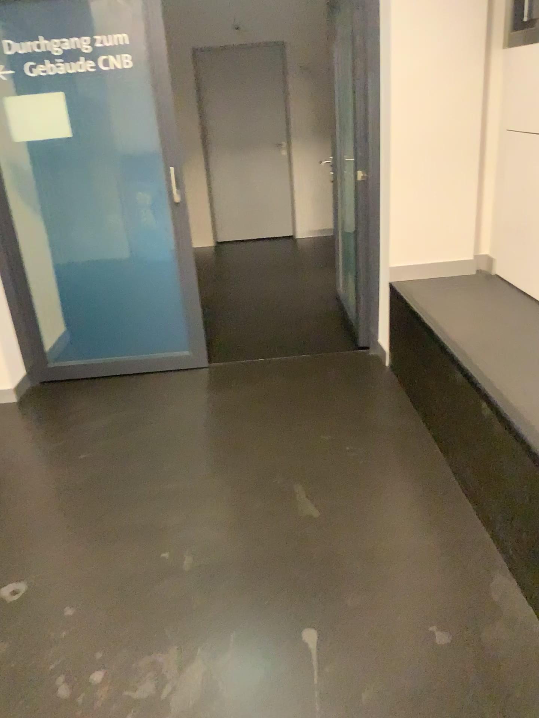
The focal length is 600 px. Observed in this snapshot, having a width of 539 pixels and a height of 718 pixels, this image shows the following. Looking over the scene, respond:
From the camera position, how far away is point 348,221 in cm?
348

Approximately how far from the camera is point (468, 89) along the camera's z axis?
2.82 metres

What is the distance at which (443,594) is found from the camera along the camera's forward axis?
1796 millimetres

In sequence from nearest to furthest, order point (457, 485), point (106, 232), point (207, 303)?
point (457, 485)
point (106, 232)
point (207, 303)

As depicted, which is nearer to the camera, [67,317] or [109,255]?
[109,255]

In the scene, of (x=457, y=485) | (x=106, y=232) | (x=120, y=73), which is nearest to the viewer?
(x=457, y=485)

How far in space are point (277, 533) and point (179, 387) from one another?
135cm

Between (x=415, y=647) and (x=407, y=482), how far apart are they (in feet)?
2.50

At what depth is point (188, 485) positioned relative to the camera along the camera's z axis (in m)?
2.43

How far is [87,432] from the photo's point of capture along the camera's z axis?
9.45ft

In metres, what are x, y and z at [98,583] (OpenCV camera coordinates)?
(-0.56, 0.76, 1.96)

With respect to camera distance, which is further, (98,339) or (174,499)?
(98,339)

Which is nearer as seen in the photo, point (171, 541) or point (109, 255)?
point (171, 541)

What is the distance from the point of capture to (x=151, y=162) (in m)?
3.07

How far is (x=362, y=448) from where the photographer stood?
2566 millimetres

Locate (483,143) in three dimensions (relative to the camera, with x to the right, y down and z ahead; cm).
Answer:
(105, -102, 292)

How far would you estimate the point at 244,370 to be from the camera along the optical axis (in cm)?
343

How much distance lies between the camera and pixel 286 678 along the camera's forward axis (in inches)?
62.0

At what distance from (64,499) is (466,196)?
235 cm

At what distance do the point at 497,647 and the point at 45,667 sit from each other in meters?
1.25

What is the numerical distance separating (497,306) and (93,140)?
2.12 meters

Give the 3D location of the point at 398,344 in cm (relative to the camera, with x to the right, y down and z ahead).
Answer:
(66, -3, 301)

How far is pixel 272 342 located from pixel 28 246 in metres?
1.54
